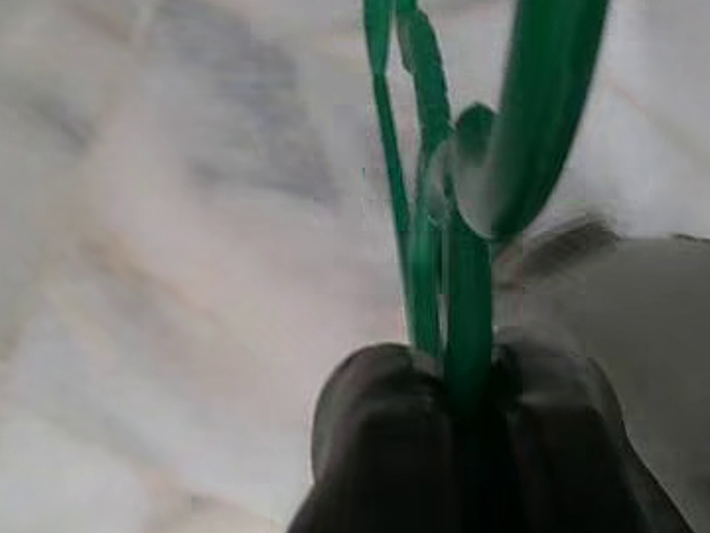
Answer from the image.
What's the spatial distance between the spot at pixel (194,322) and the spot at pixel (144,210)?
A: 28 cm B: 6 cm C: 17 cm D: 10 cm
D: 10 cm
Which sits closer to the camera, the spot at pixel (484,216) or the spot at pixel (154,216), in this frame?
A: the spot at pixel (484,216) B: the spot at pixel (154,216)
A: the spot at pixel (484,216)
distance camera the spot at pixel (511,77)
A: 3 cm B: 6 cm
B: 6 cm
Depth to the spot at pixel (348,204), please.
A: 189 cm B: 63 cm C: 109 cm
B: 63 cm
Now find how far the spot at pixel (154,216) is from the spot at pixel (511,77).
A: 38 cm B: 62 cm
B: 62 cm
